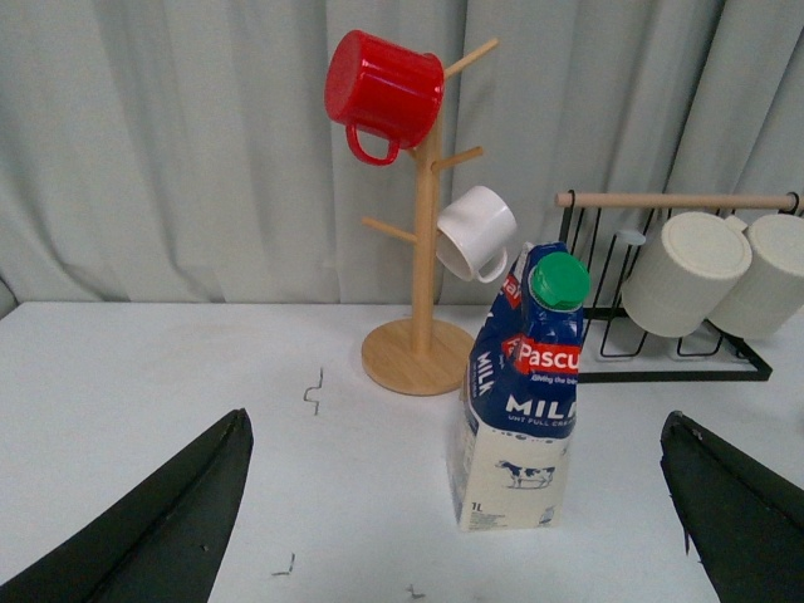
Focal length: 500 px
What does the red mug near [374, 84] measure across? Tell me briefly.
It measures about 3.5 in.

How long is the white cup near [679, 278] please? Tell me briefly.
Estimated 5.0 in.

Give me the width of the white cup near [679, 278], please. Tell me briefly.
Around 2.9 in across.

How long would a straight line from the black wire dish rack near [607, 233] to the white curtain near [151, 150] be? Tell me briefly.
Roughly 19.2 in.

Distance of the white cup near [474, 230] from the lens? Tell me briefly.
18.2 in.

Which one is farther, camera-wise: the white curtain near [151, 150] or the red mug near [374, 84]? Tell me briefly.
The white curtain is further away.

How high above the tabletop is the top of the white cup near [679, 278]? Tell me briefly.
It reaches 6.6 in.

